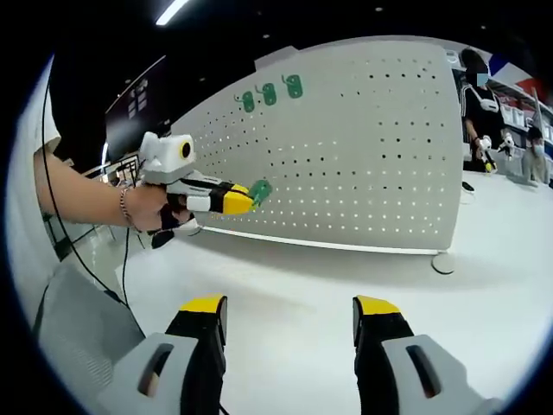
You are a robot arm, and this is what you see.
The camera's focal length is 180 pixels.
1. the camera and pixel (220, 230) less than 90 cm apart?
yes
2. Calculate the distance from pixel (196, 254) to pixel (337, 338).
I get 39.6 cm.
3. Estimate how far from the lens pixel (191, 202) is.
Somewhere near 21.5 cm.
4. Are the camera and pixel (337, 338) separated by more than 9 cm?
yes
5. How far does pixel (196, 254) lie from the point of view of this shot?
I'd estimate 43.4 cm.
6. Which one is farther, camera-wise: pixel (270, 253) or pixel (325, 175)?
pixel (270, 253)
